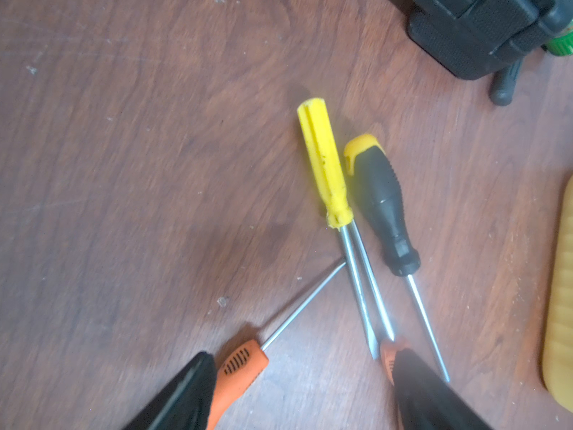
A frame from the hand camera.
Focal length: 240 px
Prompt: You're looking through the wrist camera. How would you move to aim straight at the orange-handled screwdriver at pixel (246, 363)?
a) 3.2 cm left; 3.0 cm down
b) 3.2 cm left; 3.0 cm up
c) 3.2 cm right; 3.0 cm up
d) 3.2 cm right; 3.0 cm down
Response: a

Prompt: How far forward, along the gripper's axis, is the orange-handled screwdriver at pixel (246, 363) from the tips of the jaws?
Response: 1.8 cm.

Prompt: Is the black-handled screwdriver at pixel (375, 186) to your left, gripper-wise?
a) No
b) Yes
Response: a

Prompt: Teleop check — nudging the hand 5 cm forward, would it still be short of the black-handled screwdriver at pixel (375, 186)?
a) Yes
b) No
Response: a

